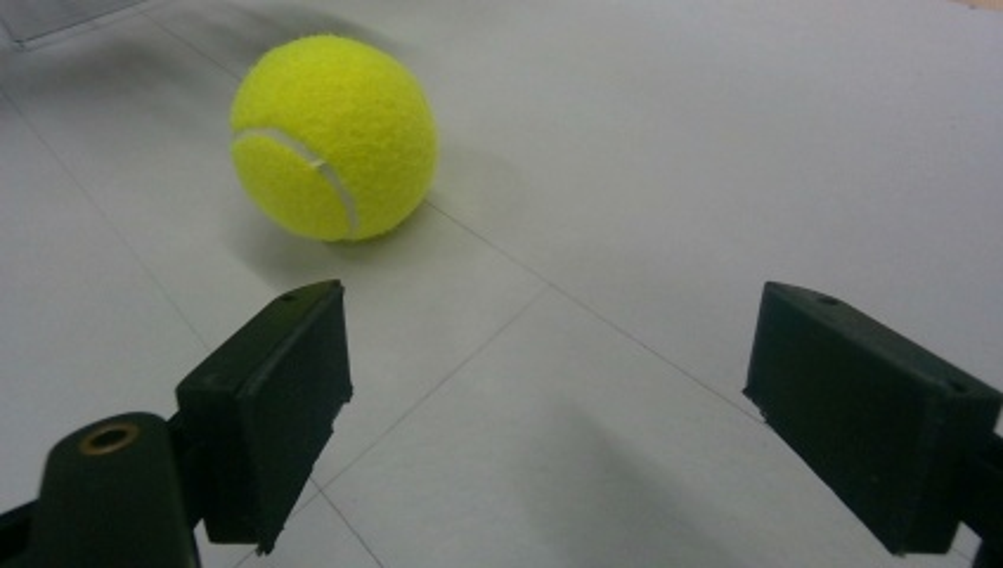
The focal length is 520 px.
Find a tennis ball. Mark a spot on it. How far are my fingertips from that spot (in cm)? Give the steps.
Where the fingertips would meet: at (541, 313), depth ≈ 11.2 cm
Tennis ball: at (332, 147), depth ≈ 14.8 cm
Forward = object depth − fingertip depth = 14.8 − 11.2 = 3.6 cm
Right of the fingertips ≈ -5.7 cm
Down from the fingertips ≈ -4.6 cm
Distance = √(forward² + right² + down²) = √(3.6² + (-5.7)² + (-4.6)²) = 8.2 cm
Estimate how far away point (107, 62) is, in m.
0.297
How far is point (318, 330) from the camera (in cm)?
8.2
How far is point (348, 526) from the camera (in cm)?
12.8
